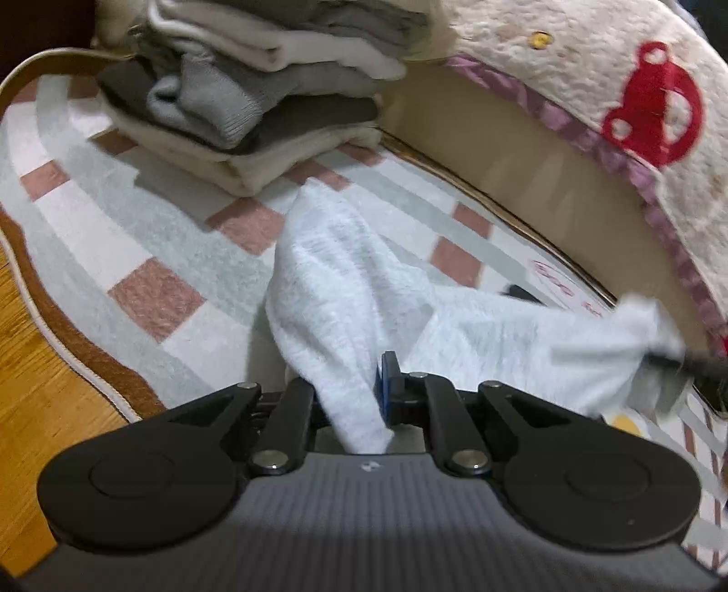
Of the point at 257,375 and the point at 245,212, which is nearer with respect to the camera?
the point at 257,375

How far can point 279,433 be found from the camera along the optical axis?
0.070 m

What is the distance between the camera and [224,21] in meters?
0.214

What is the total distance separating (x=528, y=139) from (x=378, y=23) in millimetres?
338

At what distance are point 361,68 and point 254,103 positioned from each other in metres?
0.184

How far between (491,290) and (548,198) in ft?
0.940

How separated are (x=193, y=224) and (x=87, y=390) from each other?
0.180 m

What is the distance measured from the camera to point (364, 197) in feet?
1.387

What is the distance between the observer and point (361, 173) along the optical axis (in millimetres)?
463

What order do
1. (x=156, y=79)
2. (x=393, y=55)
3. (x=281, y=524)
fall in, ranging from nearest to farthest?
(x=281, y=524) → (x=156, y=79) → (x=393, y=55)

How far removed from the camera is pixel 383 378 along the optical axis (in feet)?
0.385

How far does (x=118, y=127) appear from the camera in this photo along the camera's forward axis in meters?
0.294

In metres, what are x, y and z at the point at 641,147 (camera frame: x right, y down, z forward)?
(0.450, -0.227, 0.392)

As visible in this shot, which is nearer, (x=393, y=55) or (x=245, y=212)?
(x=245, y=212)

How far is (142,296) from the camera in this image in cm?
21.9

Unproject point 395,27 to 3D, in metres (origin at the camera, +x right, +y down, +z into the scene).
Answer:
(0.033, -0.320, 0.334)

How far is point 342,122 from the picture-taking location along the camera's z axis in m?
0.426

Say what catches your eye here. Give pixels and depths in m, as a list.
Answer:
- checked rug [155,255]: 0.246 m
